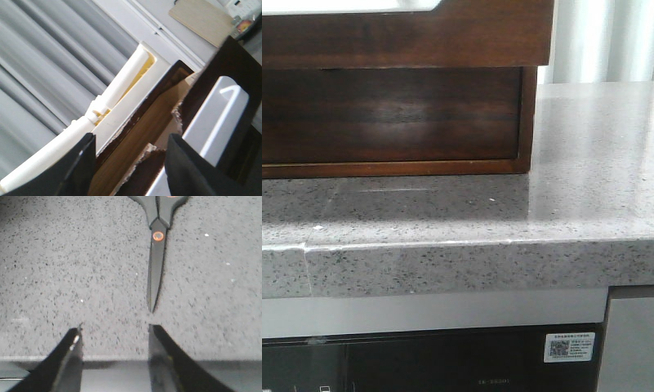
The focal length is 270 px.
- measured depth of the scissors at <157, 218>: 29 cm.
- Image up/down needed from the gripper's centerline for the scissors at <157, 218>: Up.
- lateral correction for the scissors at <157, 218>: 5 cm right.
